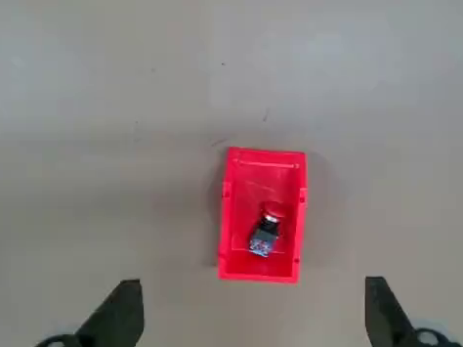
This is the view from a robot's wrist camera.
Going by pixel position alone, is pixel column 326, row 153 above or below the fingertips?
above
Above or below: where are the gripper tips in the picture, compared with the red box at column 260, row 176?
below
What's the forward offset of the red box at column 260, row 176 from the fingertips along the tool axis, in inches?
16 in
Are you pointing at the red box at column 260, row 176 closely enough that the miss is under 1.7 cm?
no
